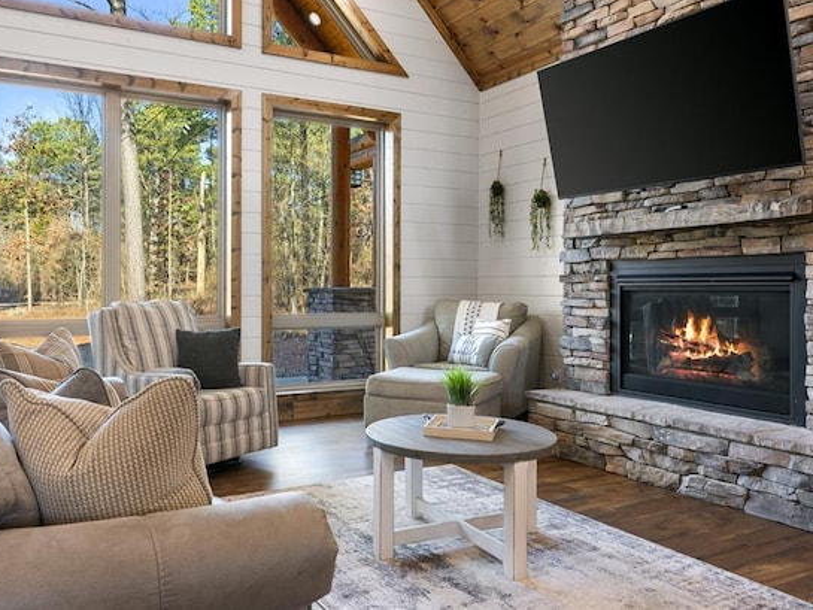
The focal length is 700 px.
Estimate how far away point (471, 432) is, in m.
2.641
